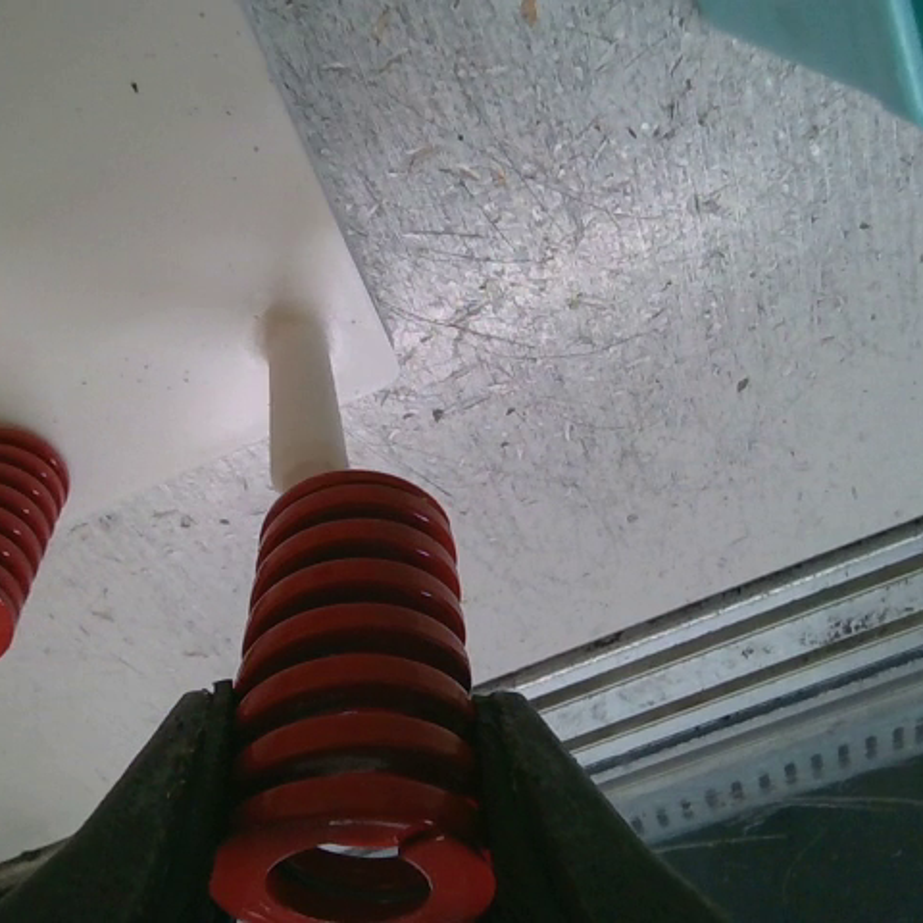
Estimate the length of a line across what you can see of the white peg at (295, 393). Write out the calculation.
Physical size ≈ 1.3 cm
Endpoints: (269, 397), (335, 388)
Size in pixels = √((335 − 269)² + (397 − 388)²) = 67 px
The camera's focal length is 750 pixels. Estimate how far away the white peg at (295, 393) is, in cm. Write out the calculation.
Distance from the camera = focal length × physical size / size in pixels = 750 × 1.3 / 67 = 14.6 cm
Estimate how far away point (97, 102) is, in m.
0.145
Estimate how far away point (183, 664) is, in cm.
25.1
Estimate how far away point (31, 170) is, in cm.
15.0
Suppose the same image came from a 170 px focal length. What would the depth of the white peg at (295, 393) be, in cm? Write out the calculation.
Distance from the camera = focal length × physical size / size in pixels = 170 × 1.3 / 67 = 3.3 cm
